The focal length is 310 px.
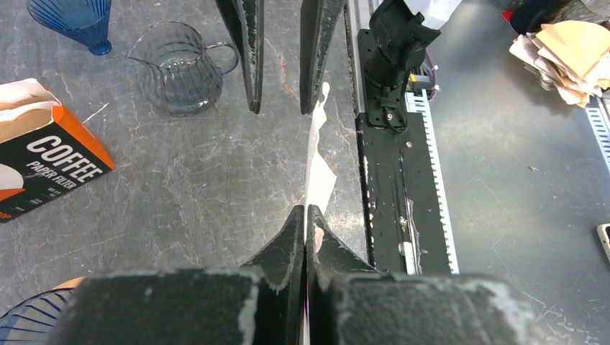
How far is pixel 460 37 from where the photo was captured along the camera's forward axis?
2.008 ft

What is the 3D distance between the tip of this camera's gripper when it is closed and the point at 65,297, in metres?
0.22

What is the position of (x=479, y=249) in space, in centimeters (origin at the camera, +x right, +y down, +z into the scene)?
(25.3, 11.4, 46.1)

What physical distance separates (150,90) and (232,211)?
0.669 feet

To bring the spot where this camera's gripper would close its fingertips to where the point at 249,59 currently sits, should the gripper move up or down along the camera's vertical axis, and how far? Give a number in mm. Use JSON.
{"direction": "up", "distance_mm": 68}

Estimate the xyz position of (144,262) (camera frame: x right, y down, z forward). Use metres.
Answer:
(-0.203, 0.110, 0.380)

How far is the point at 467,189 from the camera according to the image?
0.49 metres

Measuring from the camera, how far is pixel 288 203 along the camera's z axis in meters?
0.44

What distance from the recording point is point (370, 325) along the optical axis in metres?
0.03

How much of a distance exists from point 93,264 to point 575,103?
2.699 feet

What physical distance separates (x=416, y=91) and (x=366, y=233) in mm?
273

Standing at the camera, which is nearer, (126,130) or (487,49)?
(126,130)

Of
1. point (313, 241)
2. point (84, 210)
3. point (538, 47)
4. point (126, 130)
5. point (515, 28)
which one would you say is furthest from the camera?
point (515, 28)

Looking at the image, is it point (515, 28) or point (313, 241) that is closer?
point (313, 241)

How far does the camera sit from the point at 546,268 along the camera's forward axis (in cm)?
46.7

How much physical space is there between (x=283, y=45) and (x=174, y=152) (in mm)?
259

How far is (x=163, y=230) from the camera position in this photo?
39.7 centimetres

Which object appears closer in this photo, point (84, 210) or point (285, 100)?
point (84, 210)

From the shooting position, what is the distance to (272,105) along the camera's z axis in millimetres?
488

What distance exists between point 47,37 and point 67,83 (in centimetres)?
8.9

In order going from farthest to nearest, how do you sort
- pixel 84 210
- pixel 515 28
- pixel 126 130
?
pixel 515 28 → pixel 126 130 → pixel 84 210

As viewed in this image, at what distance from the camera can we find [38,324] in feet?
0.79

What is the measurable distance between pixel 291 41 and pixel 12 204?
44.6cm

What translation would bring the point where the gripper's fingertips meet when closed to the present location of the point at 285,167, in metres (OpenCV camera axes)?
(-0.033, -0.028, 0.307)

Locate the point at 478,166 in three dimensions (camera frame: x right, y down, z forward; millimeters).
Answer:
(278, -12, 512)

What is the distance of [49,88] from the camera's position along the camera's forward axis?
0.43 metres

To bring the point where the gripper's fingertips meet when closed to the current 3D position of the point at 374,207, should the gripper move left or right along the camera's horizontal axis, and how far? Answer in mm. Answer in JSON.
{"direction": "right", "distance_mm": 96}
